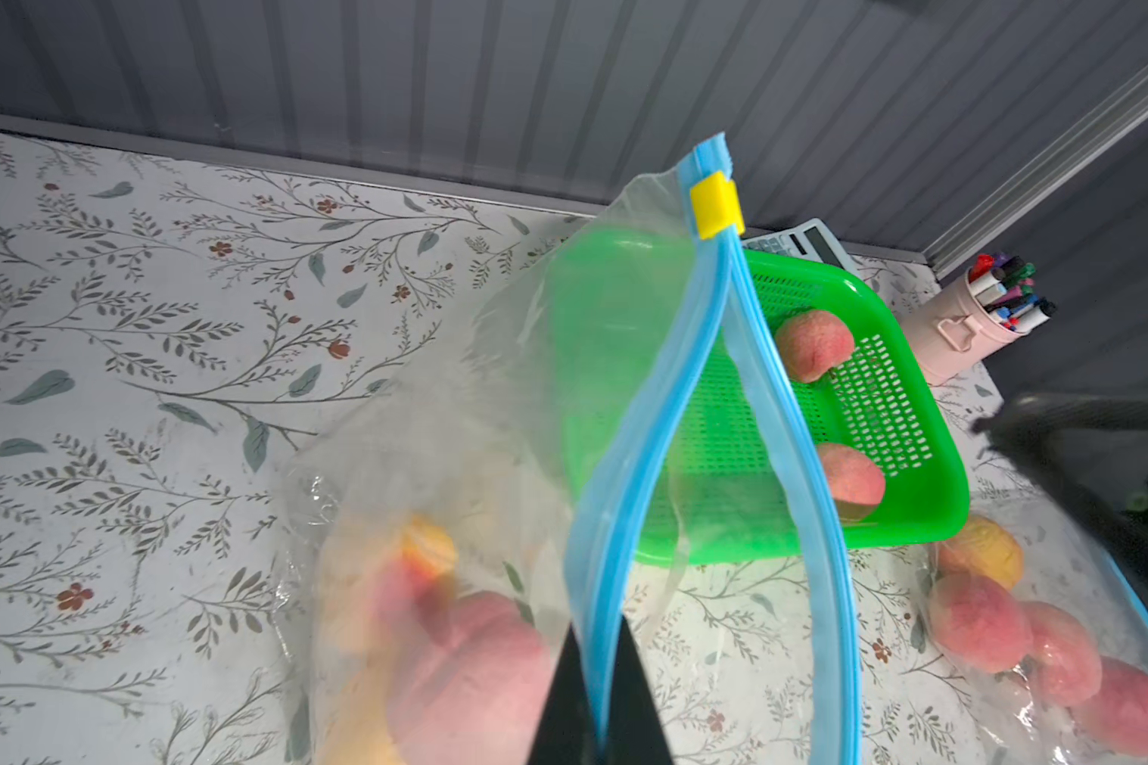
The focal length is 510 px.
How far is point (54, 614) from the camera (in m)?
0.285
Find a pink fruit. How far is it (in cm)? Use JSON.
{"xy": [975, 617], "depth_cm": 43.7}
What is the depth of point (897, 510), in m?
0.469
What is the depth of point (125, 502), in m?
0.319
